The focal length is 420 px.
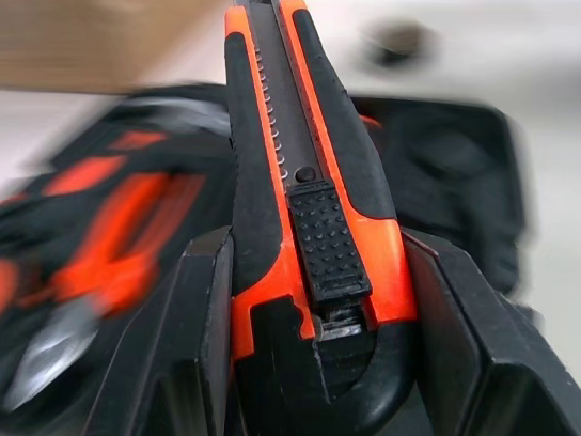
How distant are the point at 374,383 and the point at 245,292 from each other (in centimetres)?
2.9

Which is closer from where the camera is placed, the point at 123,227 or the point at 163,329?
the point at 163,329

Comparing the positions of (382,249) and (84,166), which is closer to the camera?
(382,249)

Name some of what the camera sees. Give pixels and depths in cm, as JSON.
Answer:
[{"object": "orange-black utility knife", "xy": [308, 206], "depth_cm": 9.6}]

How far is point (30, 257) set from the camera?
7.93 inches

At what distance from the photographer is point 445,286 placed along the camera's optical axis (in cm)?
7.0

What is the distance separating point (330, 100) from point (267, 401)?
0.083 metres

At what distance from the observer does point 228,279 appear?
0.083 metres

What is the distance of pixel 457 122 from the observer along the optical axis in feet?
0.791

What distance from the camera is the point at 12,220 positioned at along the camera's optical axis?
22.1cm

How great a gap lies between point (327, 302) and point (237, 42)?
0.107 metres

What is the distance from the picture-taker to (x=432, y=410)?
0.074m

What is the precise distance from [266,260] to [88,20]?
34.1 cm

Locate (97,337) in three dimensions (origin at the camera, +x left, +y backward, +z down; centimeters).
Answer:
(7.7, -16.8, 4.8)

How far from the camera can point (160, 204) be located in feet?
0.720

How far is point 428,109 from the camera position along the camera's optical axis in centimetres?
25.1

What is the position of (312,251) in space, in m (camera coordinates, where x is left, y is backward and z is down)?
(-0.004, -0.087, 0.007)

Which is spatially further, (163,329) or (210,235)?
(210,235)
